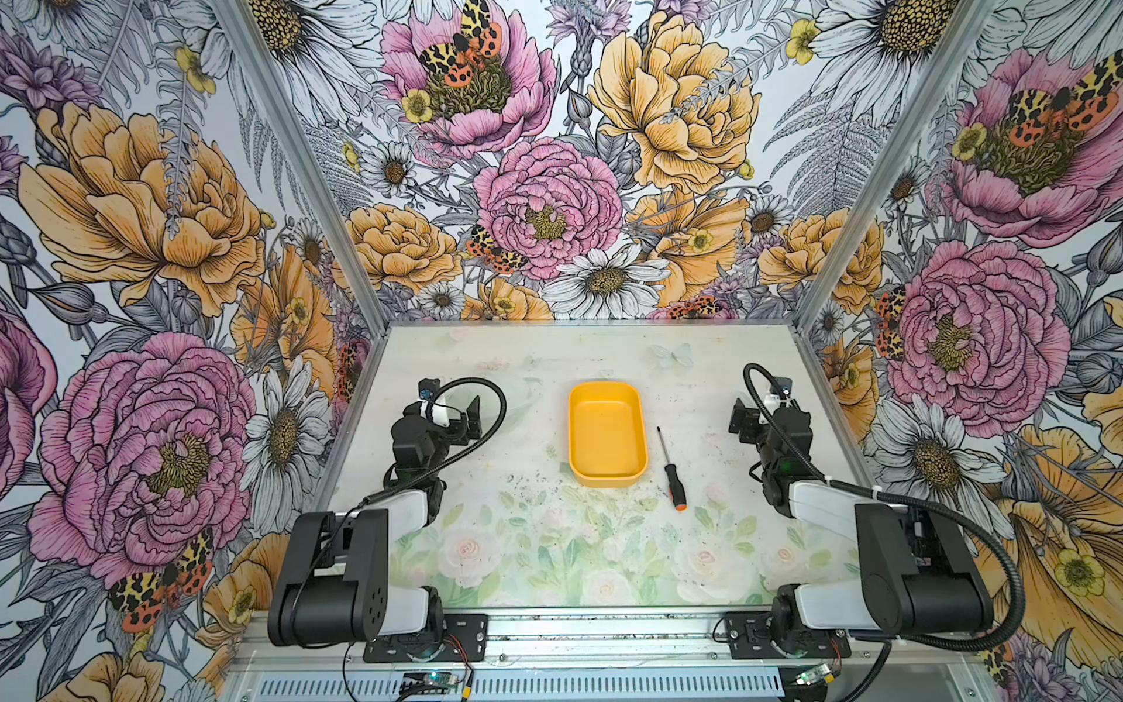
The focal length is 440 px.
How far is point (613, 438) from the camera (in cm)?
100.0
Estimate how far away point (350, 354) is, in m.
1.131
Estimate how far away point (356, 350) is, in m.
1.158
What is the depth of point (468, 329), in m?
1.237
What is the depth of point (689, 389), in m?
1.100
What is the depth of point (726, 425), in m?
1.036
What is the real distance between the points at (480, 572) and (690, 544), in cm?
40.2
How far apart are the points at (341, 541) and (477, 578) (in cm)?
38.3
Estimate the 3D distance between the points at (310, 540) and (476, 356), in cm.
73.1
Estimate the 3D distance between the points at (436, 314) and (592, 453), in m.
0.619
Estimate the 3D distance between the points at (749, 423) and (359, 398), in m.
0.935
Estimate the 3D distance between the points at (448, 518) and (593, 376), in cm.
47.0
